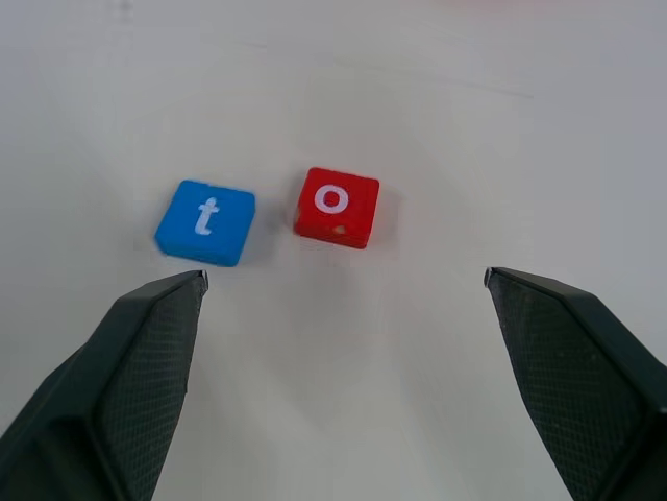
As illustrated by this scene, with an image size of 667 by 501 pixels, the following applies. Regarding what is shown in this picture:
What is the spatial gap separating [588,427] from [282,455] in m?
0.087

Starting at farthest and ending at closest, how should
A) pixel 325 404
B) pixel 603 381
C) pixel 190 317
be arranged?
pixel 325 404 > pixel 190 317 > pixel 603 381

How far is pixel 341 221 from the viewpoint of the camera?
16.0 centimetres

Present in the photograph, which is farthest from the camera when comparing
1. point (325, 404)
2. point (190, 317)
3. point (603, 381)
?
point (325, 404)

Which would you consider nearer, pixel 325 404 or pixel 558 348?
pixel 558 348

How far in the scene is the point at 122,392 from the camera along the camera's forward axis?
0.061 meters

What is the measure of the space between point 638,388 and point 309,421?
94mm

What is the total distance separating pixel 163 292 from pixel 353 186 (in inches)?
4.11

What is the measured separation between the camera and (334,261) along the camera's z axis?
0.161 m

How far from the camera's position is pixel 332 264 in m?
0.160

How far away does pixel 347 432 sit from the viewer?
0.129 m

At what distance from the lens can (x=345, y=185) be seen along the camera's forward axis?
0.169 meters

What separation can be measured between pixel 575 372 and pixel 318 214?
0.108 m

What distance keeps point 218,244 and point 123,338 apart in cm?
8.7

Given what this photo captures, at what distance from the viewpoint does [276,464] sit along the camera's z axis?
0.398 ft

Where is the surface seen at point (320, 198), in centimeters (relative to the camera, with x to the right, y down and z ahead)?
(-0.3, -2.0, 16.4)

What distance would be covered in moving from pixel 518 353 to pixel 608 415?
2.7cm

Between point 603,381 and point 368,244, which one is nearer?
point 603,381

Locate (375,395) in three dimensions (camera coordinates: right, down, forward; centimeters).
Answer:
(1.6, 4.8, 13.5)

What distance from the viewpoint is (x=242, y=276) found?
15.4 cm

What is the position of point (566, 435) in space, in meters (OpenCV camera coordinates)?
(0.042, 0.032, 0.071)

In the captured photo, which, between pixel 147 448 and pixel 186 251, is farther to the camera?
pixel 186 251

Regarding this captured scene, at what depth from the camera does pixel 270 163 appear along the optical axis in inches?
7.20
